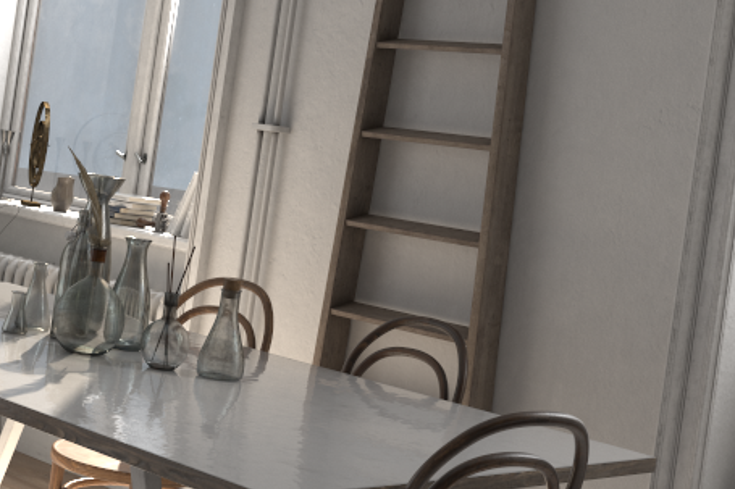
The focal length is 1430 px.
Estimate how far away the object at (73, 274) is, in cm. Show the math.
Edge pixels: (80, 212), (55, 330)
Physical span ≈ 28.1 cm
Span in the image = √((80 − 55)² + (330 − 212)²) = 121 px
Depth = focal length × physical span / span in the image = 1430 × 28.1 / 121 = 332.1 cm
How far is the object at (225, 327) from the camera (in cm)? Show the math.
Edge pixels: (224, 280), (224, 380)
Physical span ≈ 21.5 cm
Span in the image = 380 − 280 = 100 px
Depth = focal length × physical span / span in the image = 1430 × 21.5 / 100 = 307.4 cm
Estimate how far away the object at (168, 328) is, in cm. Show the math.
Edge pixels: (171, 249), (151, 368)
Physical span ≈ 26.0 cm
Span in the image = √((171 − 151)² + (368 − 249)²) = 121 px
Depth = focal length × physical span / span in the image = 1430 × 26.0 / 121 = 307.3 cm
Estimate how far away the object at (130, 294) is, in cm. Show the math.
Edge pixels: (131, 237), (134, 351)
Physical span ≈ 26.0 cm
Span in the image = √((134 − 131)² + (351 − 237)²) = 114 px
Depth = focal length × physical span / span in the image = 1430 × 26.0 / 114 = 326.1 cm
